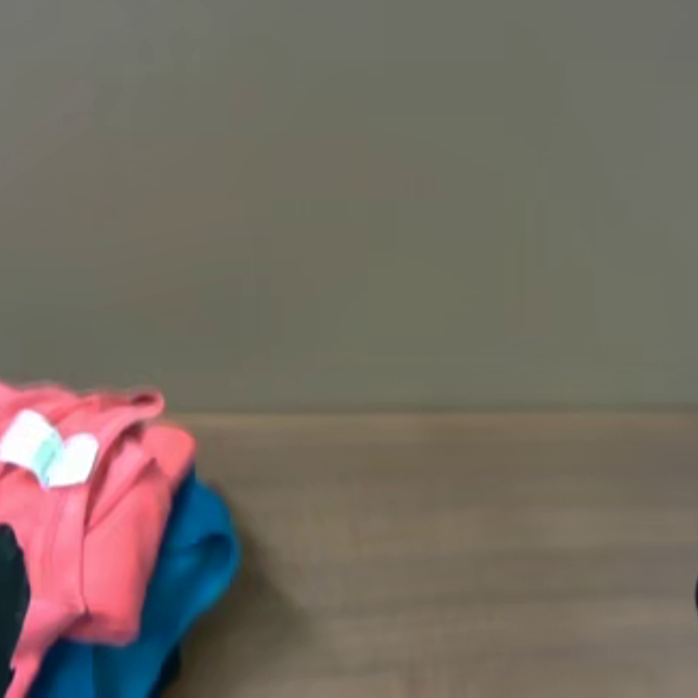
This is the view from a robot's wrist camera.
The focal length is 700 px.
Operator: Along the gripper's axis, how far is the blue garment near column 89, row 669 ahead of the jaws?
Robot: 6.4in
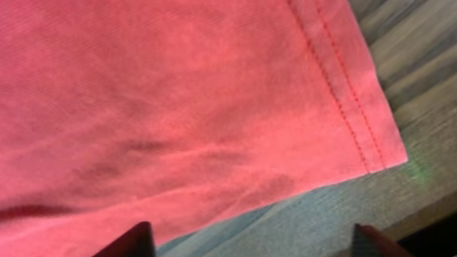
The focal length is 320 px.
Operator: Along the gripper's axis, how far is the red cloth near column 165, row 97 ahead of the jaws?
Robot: 0.8in
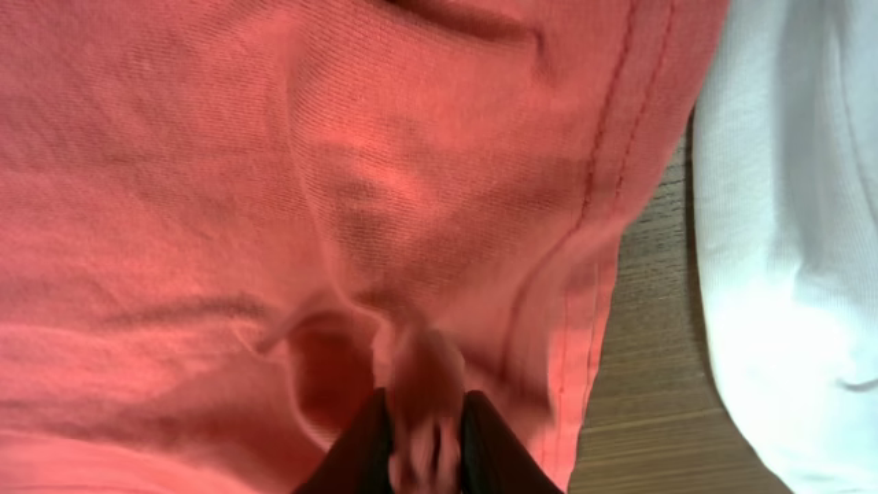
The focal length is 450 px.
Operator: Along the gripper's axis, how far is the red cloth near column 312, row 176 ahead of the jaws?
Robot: 1.1in
